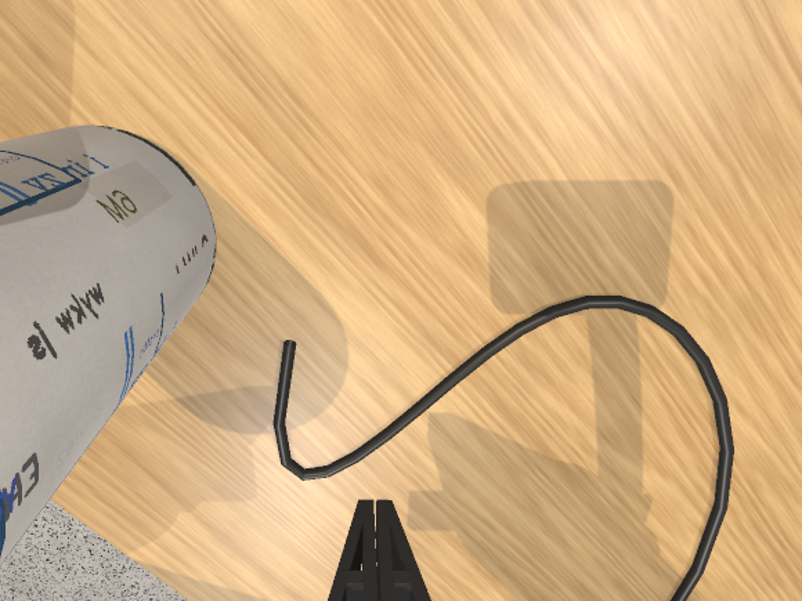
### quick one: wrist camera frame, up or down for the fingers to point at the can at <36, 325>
up

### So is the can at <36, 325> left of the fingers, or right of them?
left

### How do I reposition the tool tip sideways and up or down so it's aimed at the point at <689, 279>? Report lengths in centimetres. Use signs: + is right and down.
10.3, -3.0

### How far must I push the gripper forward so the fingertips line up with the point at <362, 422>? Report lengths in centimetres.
6.5

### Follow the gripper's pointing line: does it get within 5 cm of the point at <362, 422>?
Yes

